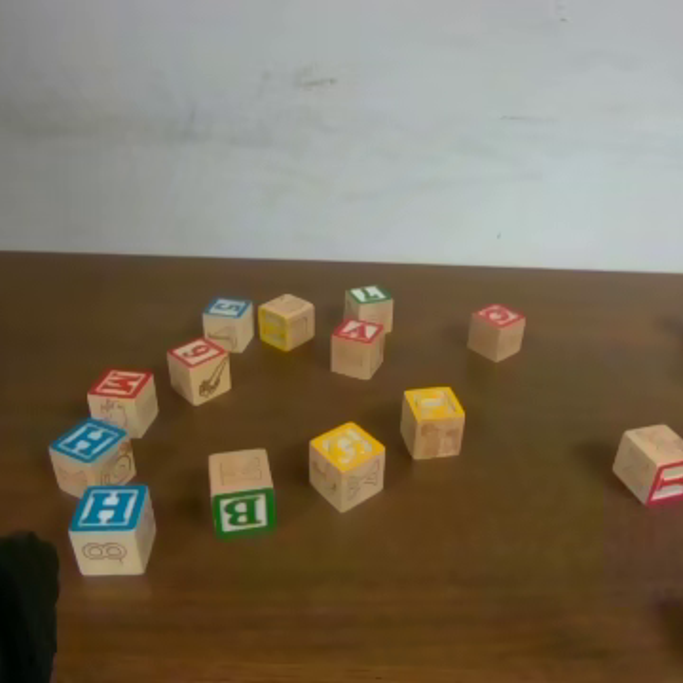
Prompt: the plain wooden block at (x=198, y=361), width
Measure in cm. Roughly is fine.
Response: 4 centimetres.

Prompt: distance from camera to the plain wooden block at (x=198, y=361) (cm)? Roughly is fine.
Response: 40 centimetres.

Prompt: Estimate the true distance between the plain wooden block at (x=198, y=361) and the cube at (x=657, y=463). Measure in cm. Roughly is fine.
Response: 28 centimetres.

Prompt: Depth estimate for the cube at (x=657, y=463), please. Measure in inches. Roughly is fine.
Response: 13 inches.

